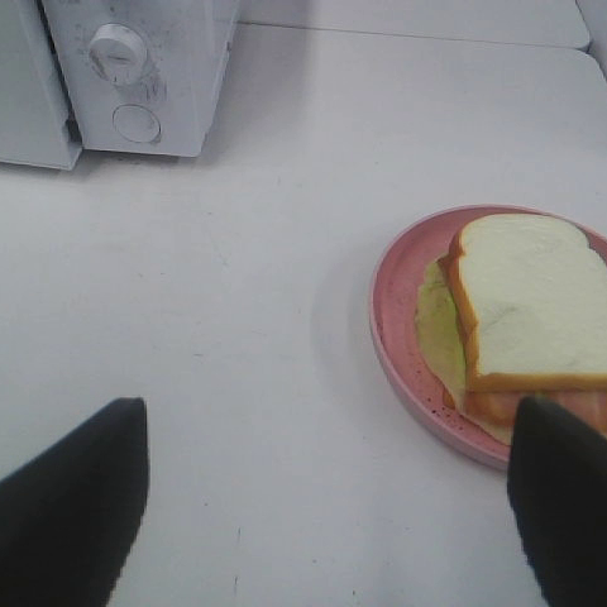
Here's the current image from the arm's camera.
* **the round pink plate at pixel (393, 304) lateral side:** Right.
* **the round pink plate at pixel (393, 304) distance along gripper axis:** 301 millimetres.
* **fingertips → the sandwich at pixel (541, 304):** 305 millimetres.
